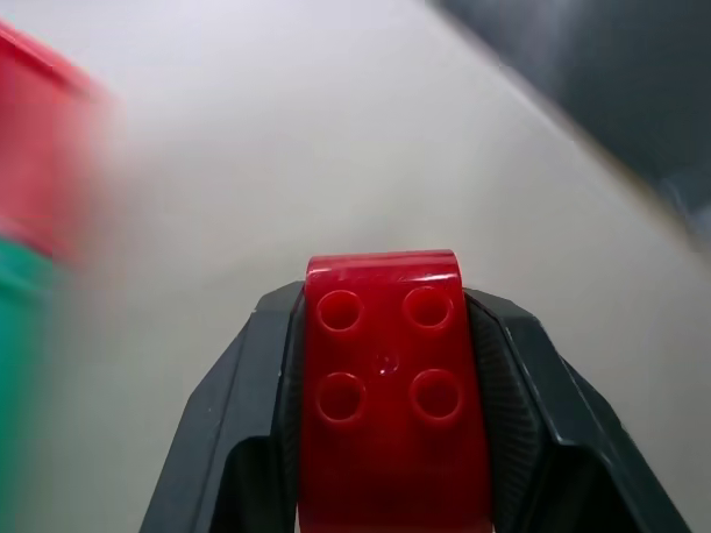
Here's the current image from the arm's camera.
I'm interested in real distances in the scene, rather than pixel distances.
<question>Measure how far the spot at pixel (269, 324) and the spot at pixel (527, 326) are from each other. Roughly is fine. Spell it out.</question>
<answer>forty-two millimetres</answer>
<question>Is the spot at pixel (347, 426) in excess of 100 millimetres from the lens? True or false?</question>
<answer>false</answer>
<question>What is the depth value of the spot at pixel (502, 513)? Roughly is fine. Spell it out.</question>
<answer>sixty-seven millimetres</answer>
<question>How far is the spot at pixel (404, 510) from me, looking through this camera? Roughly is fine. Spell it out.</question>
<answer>seventy-two millimetres</answer>
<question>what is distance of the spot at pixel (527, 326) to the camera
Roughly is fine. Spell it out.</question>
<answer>seventy-five millimetres</answer>
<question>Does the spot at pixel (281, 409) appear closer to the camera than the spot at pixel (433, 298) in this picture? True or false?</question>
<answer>true</answer>
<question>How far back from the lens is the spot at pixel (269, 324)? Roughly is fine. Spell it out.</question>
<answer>seventy-six millimetres</answer>
